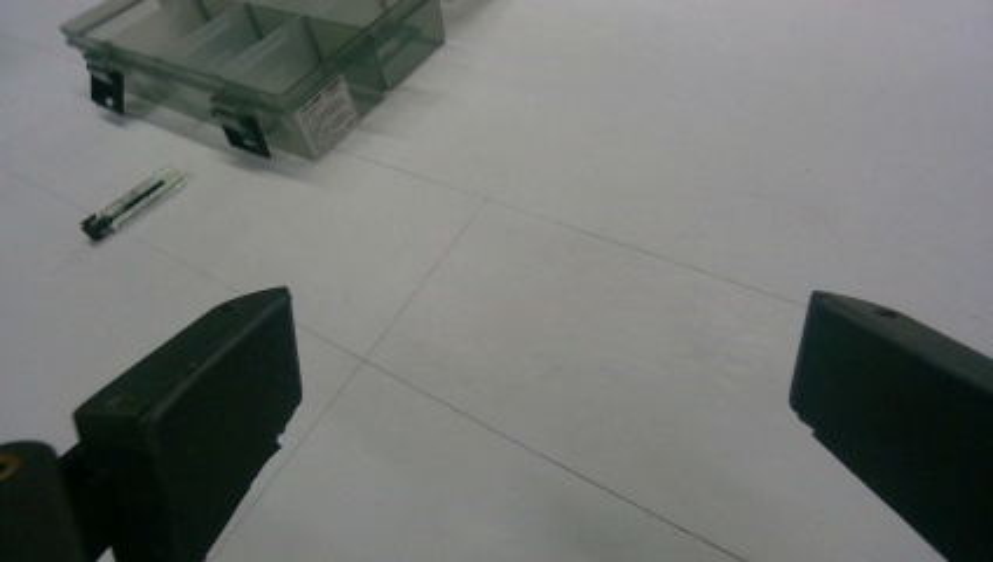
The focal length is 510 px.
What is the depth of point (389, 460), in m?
0.17
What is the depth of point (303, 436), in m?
0.18
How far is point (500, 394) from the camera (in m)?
0.18
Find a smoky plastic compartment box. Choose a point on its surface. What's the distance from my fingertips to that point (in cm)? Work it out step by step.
Where the fingertips would meet: at (535, 310), depth ≈ 11.2 cm
Smoky plastic compartment box: at (277, 69), depth ≈ 27.6 cm
Forward = object depth - fingertip depth = 27.6 - 11.2 = 16.4 cm
Right of the fingertips ≈ -12.8 cm
Down from the fingertips ≈ -12.2 cm
Total distance = √(forward² + right² + down²) = √(16.4² + (-12.8)² + (-12.2)²) = 24.1 cm
